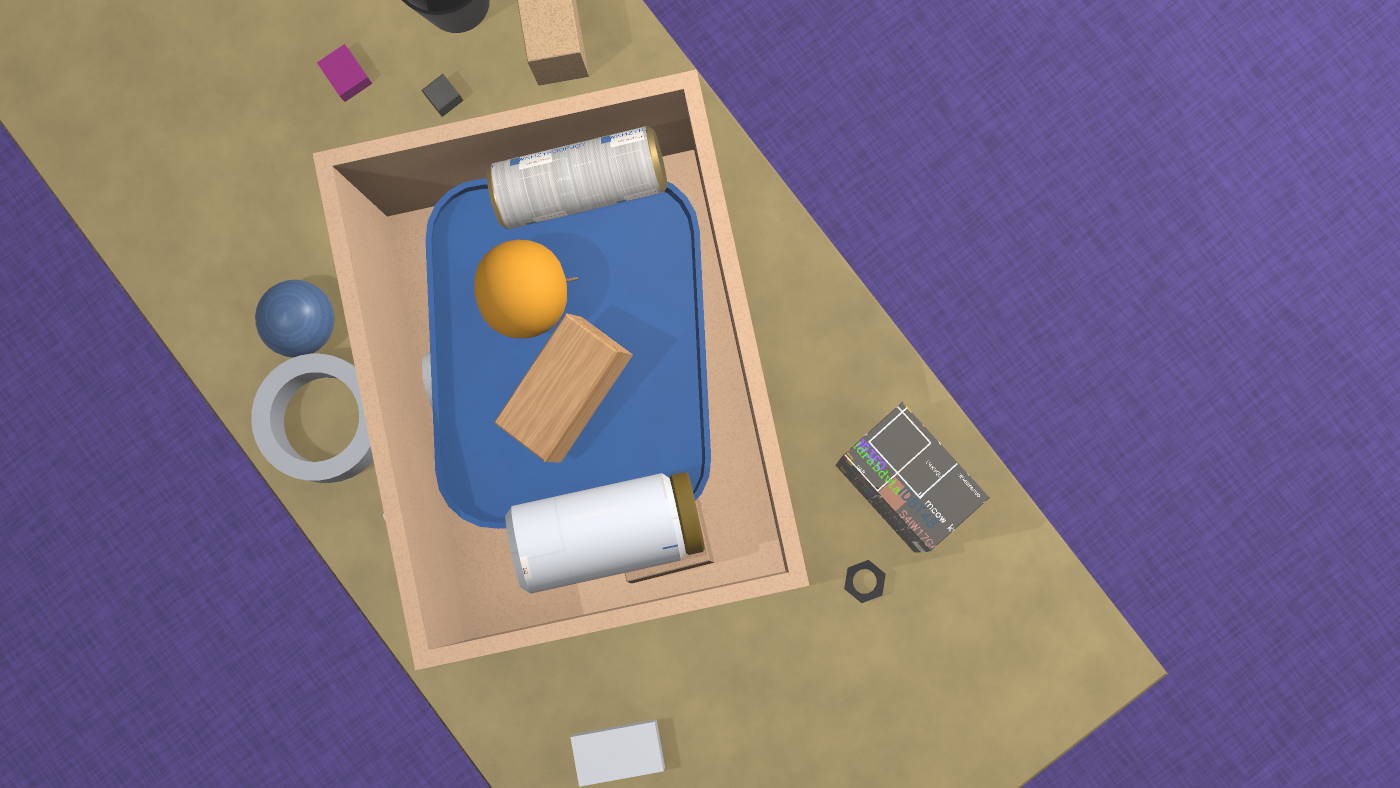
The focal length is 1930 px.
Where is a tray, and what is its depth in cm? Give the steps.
Pixel: (611, 292)
Endpoints: (430, 356), (704, 344)
Size in pixels = sqrt((704 - 430)**2 + (356 - 344)**2) = 274 px
Actual size ~ 22.1 cm
Depth = focal length * actual size / size in pixels = 1930 * 22.1 / 274 = 155.7 cm
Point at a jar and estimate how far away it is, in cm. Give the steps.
Pixel: (603, 531)
Endpoints: (511, 551), (696, 511)
Size in pixels = sqrt((696 - 511)**2 + (551 - 511)**2) = 189 px
Actual size ~ 14.3 cm
Depth = focal length * actual size / size in pixels = 1930 * 14.3 / 189 = 146.0 cm
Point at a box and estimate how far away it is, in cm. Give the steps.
Pixel: (911, 480)
Endpoints: (868, 432), (955, 528)
Size in pixels = sqrt((955 - 868)**2 + (528 - 432)**2) = 130 px
Actual size ~ 10.0 cm
Depth = focal length * actual size / size in pixels = 1930 * 10.0 / 130 = 148.5 cm
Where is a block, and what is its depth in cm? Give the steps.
Pixel: (617, 752)
Endpoints: (575, 760), (660, 745)
Size in pixels = sqrt((660 - 575)**2 + (760 - 745)**2) = 86 px
Actual size ~ 7.2 cm
Depth = focal length * actual size / size in pixels = 1930 * 7.2 / 86 = 161.6 cm
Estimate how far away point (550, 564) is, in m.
1.46
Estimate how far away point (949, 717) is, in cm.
163.9
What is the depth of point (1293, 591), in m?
2.34
